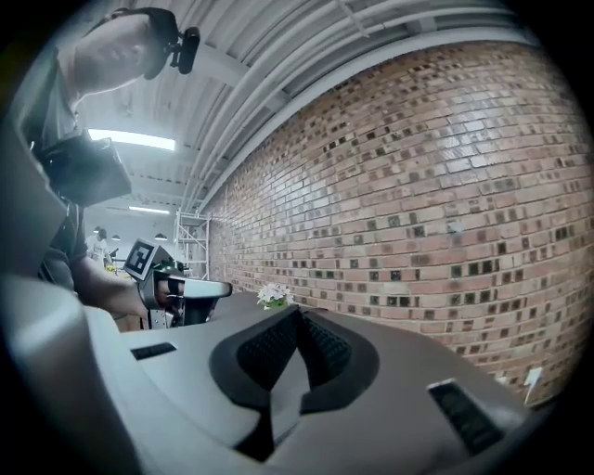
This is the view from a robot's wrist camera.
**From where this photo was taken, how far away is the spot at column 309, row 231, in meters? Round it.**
Estimated at 0.88 meters.

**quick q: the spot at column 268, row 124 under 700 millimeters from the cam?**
No

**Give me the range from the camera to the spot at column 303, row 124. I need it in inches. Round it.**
Estimated at 39 inches.

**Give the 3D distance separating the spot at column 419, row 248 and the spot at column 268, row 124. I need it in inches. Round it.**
Around 70 inches, point to point.

